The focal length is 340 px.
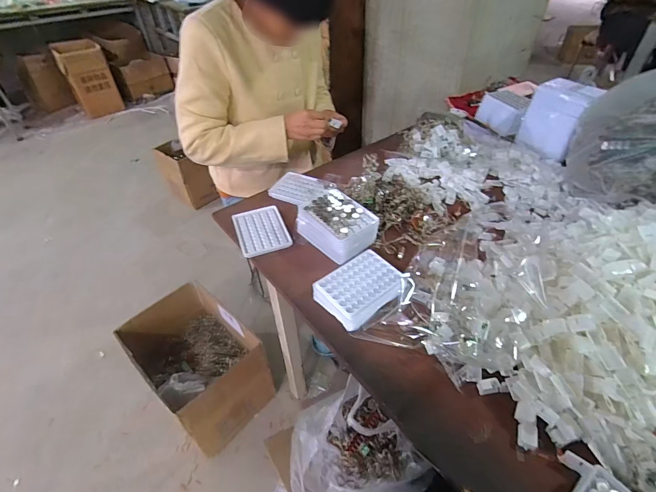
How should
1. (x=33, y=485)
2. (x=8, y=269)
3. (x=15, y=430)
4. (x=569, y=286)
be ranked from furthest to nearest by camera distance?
(x=8, y=269)
(x=15, y=430)
(x=33, y=485)
(x=569, y=286)

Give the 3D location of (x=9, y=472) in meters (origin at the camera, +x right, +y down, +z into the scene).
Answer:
(-0.946, 0.671, 1.019)

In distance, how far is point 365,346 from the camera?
505mm

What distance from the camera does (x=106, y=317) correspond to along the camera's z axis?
1.555 m

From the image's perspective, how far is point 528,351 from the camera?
0.442 metres

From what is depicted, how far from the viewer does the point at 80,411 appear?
3.765 ft

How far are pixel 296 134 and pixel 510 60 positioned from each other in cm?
94.9

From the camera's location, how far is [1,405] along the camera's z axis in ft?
3.808

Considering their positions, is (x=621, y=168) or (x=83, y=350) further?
(x=83, y=350)

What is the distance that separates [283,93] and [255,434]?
1011mm

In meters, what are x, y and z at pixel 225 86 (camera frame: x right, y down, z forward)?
(-0.253, -0.394, 0.849)

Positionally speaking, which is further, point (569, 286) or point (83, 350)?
point (83, 350)

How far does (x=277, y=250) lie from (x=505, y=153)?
24.37 inches

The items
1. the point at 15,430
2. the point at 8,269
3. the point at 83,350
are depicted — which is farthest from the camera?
the point at 8,269

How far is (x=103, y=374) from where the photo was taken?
1268mm

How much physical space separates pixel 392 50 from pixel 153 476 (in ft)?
5.211

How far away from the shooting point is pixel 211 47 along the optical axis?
2.575 feet

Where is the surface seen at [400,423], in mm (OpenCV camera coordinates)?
(93, 227, 440)

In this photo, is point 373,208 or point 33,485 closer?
point 373,208

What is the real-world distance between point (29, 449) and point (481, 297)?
4.572ft

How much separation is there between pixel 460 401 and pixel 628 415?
17.7cm

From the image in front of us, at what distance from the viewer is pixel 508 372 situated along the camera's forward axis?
0.450 m

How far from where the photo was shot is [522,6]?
109.4 centimetres
